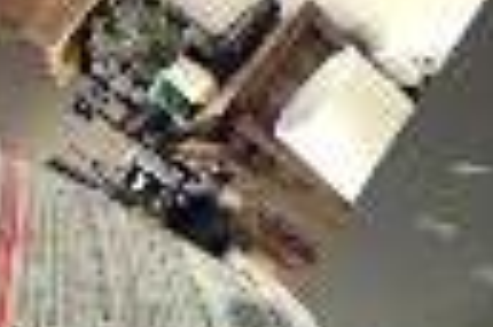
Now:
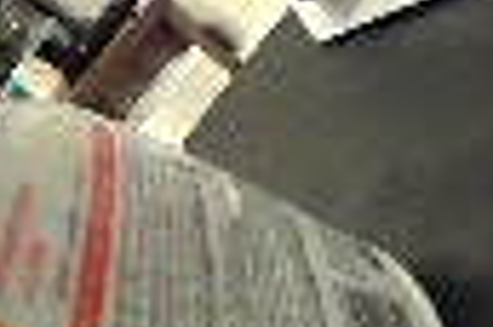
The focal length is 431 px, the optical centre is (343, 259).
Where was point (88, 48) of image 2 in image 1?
[239, 51]
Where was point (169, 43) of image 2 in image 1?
[319, 46]
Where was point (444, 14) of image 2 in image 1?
out of view
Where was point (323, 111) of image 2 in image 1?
out of view
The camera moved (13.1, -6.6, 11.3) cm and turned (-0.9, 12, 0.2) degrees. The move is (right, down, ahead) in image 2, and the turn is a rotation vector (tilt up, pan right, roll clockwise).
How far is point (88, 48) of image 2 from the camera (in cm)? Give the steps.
In image 1: (239, 51)
Lens distortion: too large to triangulate
Depth ≈ 103.0 cm
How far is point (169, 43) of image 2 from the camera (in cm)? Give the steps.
In image 1: (319, 46)
Lens distortion: too large to triangulate
Depth ≈ 99.5 cm
